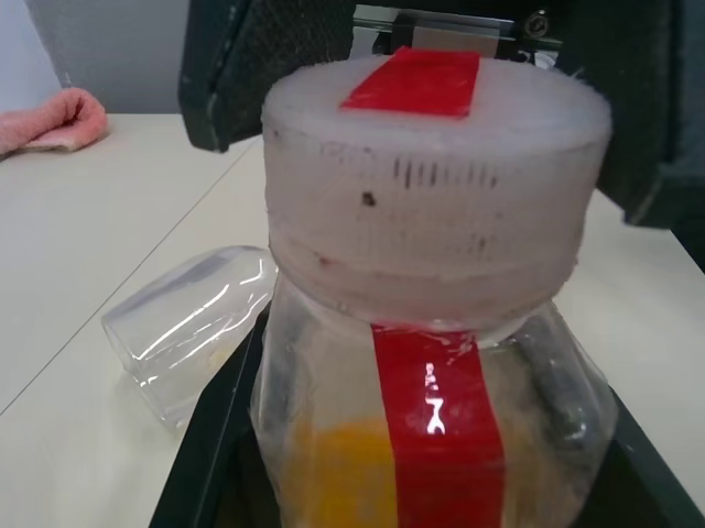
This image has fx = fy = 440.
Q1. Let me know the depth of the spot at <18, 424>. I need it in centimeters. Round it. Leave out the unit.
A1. 21

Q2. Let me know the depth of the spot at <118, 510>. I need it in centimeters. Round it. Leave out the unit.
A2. 18

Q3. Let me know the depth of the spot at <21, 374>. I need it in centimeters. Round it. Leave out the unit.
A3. 24

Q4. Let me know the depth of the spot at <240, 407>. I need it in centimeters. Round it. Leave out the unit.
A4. 6

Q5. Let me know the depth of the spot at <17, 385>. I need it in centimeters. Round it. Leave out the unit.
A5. 23

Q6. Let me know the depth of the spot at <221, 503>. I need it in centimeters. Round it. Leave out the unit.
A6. 5

